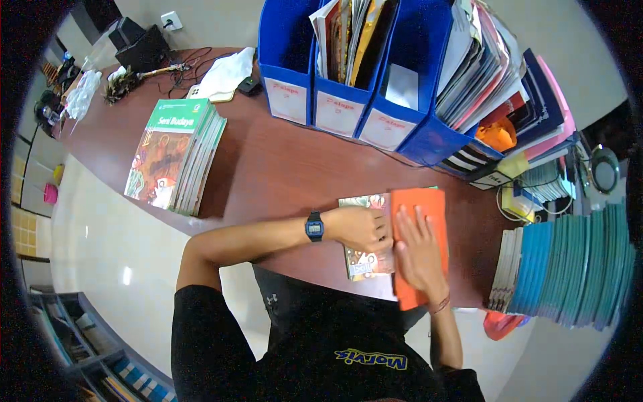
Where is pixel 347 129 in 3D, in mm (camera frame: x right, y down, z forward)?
(46, -150, 441)

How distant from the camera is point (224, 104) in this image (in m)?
0.476

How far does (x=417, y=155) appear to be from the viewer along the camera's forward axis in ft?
1.501

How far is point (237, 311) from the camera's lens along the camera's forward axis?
0.930 metres

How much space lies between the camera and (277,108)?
1.376ft

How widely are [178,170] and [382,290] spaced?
0.490 meters

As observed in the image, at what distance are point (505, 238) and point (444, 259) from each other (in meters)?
0.279

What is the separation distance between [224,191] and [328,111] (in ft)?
0.937

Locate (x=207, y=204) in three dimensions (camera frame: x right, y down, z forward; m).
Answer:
(-0.276, 0.018, 0.417)

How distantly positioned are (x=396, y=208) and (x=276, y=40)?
0.411 meters

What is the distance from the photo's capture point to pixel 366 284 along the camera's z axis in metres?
0.404

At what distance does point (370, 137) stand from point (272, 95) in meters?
0.232

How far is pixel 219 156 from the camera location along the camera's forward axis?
43.7cm

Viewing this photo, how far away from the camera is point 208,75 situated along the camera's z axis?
48.4 centimetres

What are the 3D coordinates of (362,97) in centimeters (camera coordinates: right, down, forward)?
(6.3, -17.7, 33.5)

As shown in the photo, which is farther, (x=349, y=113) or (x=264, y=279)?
(x=264, y=279)

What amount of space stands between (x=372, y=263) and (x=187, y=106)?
53.6 cm

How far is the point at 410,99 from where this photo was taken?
1.139 feet

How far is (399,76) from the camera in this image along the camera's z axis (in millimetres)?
364

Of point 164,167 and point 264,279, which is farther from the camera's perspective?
point 264,279

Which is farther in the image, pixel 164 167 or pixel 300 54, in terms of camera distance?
pixel 164 167

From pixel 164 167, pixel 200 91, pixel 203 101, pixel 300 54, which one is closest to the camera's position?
pixel 300 54

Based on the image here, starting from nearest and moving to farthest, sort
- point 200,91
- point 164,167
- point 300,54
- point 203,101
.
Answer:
point 300,54, point 164,167, point 203,101, point 200,91
